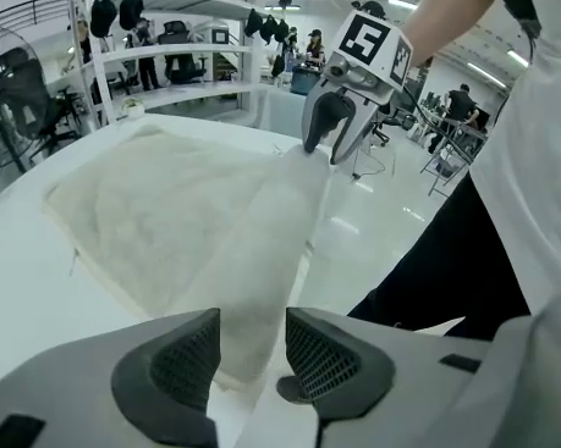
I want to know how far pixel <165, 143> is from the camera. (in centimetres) 33.7
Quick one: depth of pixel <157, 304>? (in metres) 0.133
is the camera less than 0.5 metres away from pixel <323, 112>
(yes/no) Yes.
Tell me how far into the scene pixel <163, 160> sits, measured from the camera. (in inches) 11.4
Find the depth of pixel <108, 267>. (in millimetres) 141
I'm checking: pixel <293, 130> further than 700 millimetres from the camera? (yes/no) Yes.
